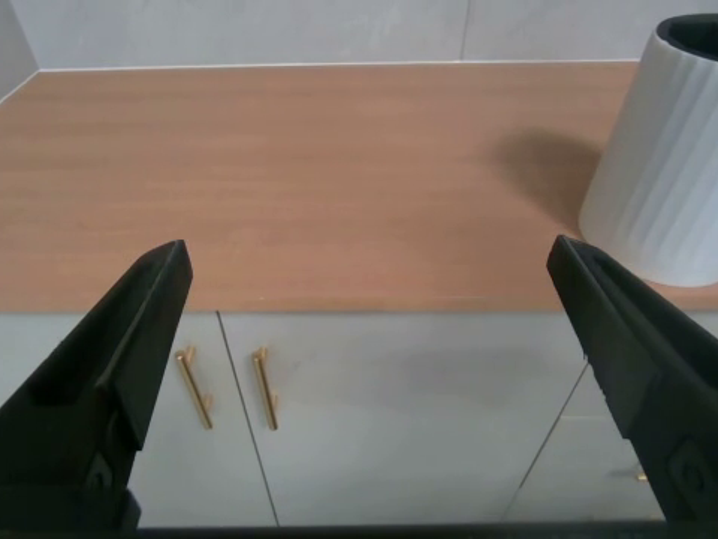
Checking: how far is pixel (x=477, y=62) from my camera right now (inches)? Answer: 36.3 inches.
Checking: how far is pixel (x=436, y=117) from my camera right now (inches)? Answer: 29.3 inches.
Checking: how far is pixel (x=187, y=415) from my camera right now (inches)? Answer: 24.3 inches.
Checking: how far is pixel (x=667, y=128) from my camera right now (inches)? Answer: 15.5 inches.
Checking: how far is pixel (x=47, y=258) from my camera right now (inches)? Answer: 19.4 inches.
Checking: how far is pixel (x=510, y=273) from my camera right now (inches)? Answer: 19.0 inches.
